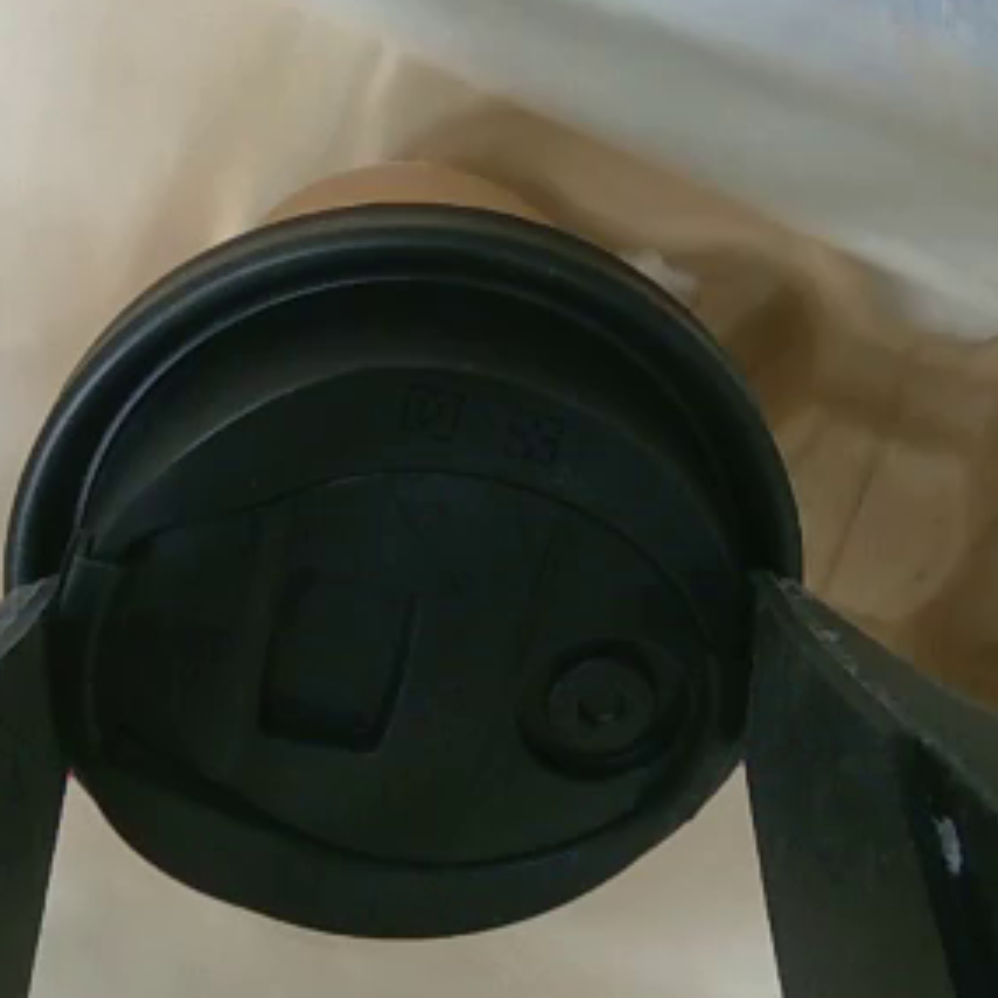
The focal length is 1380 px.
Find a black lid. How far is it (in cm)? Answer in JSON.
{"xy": [404, 502], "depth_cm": 13.3}
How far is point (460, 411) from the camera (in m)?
0.131
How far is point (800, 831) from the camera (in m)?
0.126
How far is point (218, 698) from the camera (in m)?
0.138
